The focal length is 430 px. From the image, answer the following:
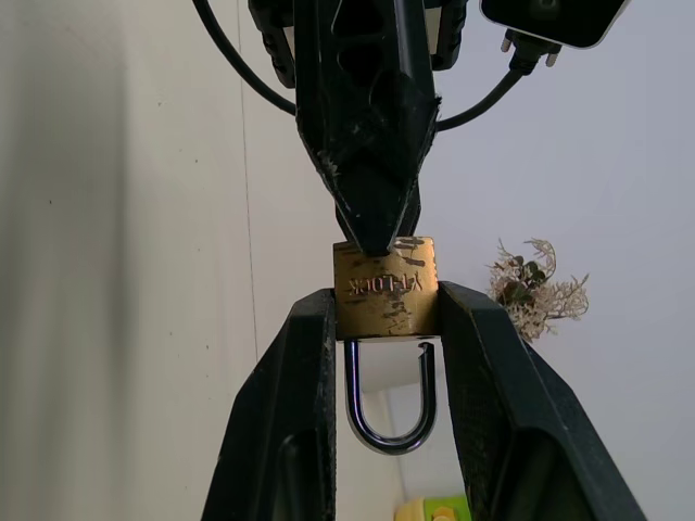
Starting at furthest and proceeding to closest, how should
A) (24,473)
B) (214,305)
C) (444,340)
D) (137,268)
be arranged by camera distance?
(214,305) > (137,268) > (24,473) > (444,340)

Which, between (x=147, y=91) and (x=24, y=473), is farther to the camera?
(x=147, y=91)

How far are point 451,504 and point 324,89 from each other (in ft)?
2.009

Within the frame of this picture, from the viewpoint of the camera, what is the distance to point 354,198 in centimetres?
9.4

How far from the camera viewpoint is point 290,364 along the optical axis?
70mm

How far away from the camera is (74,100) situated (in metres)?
0.227

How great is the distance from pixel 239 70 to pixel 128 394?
162 mm

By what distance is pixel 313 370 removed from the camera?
0.068 meters

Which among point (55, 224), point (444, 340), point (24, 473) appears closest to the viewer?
point (444, 340)

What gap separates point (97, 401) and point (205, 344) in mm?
88

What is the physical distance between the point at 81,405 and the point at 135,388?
32 millimetres

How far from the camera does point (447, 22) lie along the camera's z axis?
0.137 m

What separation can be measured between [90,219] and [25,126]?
0.050 meters

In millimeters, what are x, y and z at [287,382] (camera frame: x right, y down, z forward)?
(-9, 19, 67)

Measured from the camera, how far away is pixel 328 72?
7.9cm

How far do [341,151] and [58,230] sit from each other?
0.561 feet

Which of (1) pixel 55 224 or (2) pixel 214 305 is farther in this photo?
(2) pixel 214 305

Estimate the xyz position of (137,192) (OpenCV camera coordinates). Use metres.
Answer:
(-0.122, -0.040, 0.254)

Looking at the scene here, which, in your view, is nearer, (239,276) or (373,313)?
(373,313)

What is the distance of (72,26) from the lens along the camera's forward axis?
23.6 centimetres

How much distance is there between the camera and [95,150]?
0.232 m

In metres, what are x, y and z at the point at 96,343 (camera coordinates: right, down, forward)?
(-0.116, 0.039, 0.200)

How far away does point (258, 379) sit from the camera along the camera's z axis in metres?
0.071
